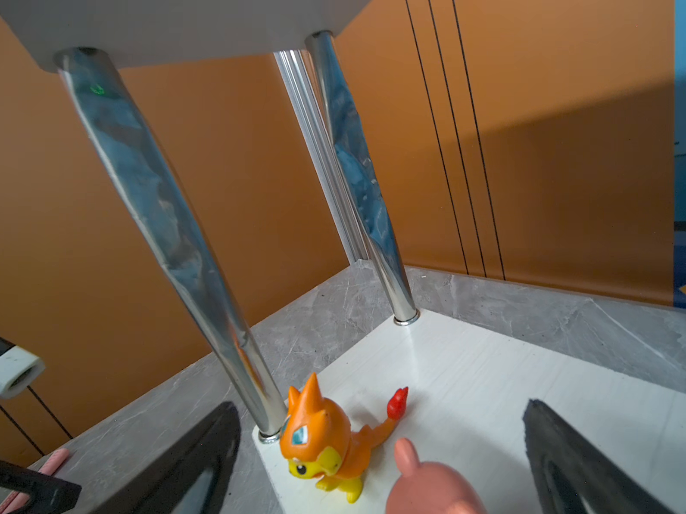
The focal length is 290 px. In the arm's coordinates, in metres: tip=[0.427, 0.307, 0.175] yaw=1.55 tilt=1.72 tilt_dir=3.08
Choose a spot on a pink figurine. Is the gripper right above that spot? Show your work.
Pink figurine: at (433, 487)
Spot straight below the gripper: (408, 500)
Error right in the image ~ 0.011 m
Error up in the image ~ 0.002 m
Image right, in the arm's axes = (cos(yaw), sin(yaw)) = (cos(1.55), sin(1.55)) = (0.021, 1.000)
Image up, in the arm's axes = (-sin(yaw), cos(yaw)) = (-1.000, 0.021)
Move = error right * image right + error up * image up = 0.011 * (0.021, 1.000) + 0.002 * (-1.000, 0.021) = (-0.002, 0.011) m
Goal = tip + move = (0.427, 0.307) + (-0.002, 0.011) = (0.425, 0.318) m
Distance to move = sqrt((-0.002)**2 + 0.011**2) = 0.011 m
Lined up (within 0.02 m)? 0.011 < 0.02, so yes
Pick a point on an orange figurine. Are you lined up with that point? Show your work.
Orange figurine: at (321, 434)
Spot straight below the gripper: (408, 500)
Error right in the image ~ -0.045 m
Error up in the image ~ 0.046 m
Image right, in the arm's axes = (cos(yaw), sin(yaw)) = (cos(1.55), sin(1.55)) = (0.021, 1.000)
Image up, in the arm's axes = (-sin(yaw), cos(yaw)) = (-1.000, 0.021)
Move = error right * image right + error up * image up = -0.045 * (0.021, 1.000) + 0.046 * (-1.000, 0.021) = (-0.047, -0.044) m
Goal = tip + move = (0.427, 0.307) + (-0.047, -0.044) = (0.380, 0.263) m
Distance to move = sqrt((-0.047)**2 + (-0.044)**2) = 0.064 m
Lined up (within 0.02 m)? 0.064 >= 0.02, so no
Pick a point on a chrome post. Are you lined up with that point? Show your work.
Chrome post: at (178, 250)
Spot straight below the gripper: (408, 500)
Error right in the image ~ -0.121 m
Error up in the image ~ 0.112 m
Image right, in the arm's axes = (cos(yaw), sin(yaw)) = (cos(1.55), sin(1.55)) = (0.021, 1.000)
Image up, in the arm's axes = (-sin(yaw), cos(yaw)) = (-1.000, 0.021)
Move = error right * image right + error up * image up = -0.121 * (0.021, 1.000) + 0.112 * (-1.000, 0.021) = (-0.115, -0.119) m
Goal = tip + move = (0.427, 0.307) + (-0.115, -0.119) = (0.312, 0.188) m
Distance to move = sqrt((-0.115)**2 + (-0.119)**2) = 0.165 m
Lined up (within 0.02 m)? 0.165 >= 0.02, so no
